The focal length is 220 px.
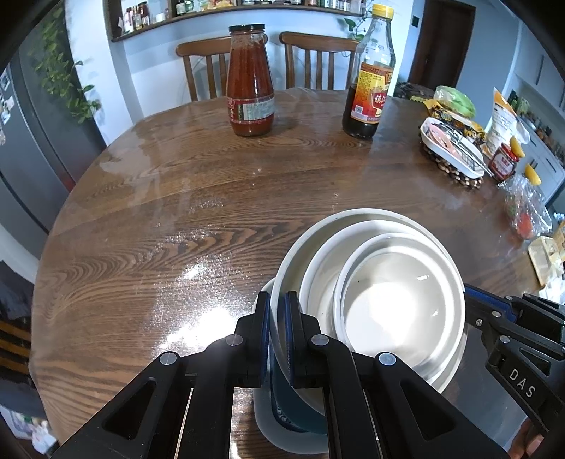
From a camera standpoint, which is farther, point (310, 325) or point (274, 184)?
point (274, 184)

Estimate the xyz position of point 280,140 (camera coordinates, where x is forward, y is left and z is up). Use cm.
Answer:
(31.5, 0.0, 15.8)

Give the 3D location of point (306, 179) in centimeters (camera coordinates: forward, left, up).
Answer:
(26.6, -3.3, 7.9)

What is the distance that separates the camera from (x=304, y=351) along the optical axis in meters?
0.076

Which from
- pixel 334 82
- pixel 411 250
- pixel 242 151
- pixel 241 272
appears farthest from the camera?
pixel 334 82

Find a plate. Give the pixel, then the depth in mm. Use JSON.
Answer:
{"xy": [263, 420], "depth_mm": 119}

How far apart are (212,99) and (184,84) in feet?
2.786

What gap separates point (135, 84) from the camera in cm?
80.7

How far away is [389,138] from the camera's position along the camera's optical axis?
13.41 inches

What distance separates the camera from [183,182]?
0.264 meters

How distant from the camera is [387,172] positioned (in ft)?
0.930

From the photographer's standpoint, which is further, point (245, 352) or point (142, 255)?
point (142, 255)

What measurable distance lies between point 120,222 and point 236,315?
0.653 ft

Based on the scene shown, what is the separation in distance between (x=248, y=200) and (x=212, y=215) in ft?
0.146

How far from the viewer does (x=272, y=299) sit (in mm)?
114

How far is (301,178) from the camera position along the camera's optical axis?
0.266 meters

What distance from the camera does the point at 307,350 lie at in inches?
3.00

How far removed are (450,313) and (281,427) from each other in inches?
5.61
